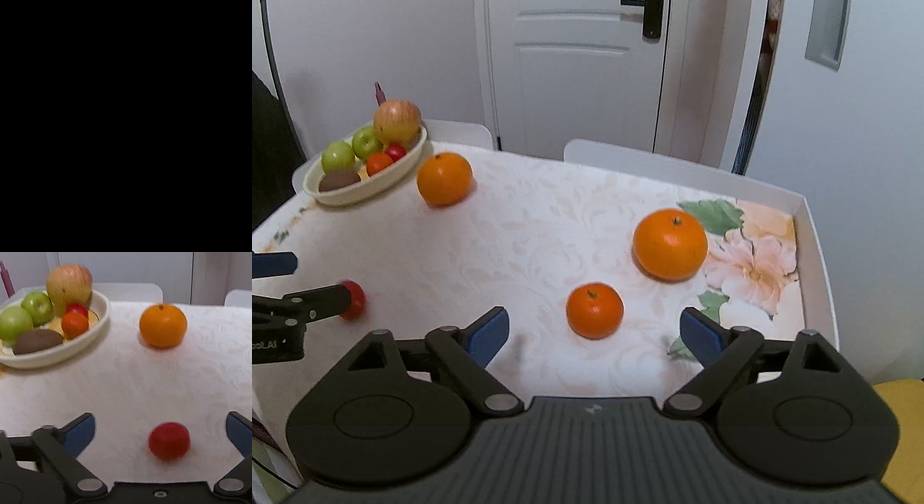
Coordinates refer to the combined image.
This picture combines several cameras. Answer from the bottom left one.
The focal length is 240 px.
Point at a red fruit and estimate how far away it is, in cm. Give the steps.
Pixel: (169, 441)
Endpoints: (148, 446), (190, 438)
Span in pixels = sqrt((190 - 148)**2 + (446 - 438)**2) = 43 px
True span ~ 3.4 cm
Distance = focal length * true span / span in pixels = 240 * 3.4 / 43 = 19.0 cm
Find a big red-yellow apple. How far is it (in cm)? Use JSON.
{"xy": [69, 285], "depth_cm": 31.4}
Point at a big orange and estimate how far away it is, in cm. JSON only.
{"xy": [163, 325], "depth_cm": 28.2}
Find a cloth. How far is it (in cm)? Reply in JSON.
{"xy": [212, 370], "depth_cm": 27.3}
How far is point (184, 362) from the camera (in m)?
0.284
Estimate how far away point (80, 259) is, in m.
1.206
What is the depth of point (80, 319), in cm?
30.2
